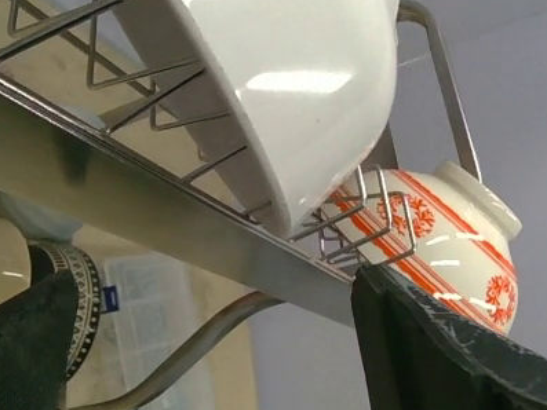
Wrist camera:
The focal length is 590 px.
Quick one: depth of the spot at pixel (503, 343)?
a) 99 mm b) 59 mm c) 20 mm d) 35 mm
a) 99 mm
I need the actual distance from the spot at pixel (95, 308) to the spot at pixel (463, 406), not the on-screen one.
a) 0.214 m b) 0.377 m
b) 0.377 m
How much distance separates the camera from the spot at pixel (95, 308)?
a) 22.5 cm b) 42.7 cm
b) 42.7 cm
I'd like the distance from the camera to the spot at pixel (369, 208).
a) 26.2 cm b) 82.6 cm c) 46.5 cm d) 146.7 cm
a) 26.2 cm
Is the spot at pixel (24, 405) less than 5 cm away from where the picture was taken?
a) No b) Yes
a) No
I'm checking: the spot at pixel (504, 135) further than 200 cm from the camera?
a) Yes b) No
b) No
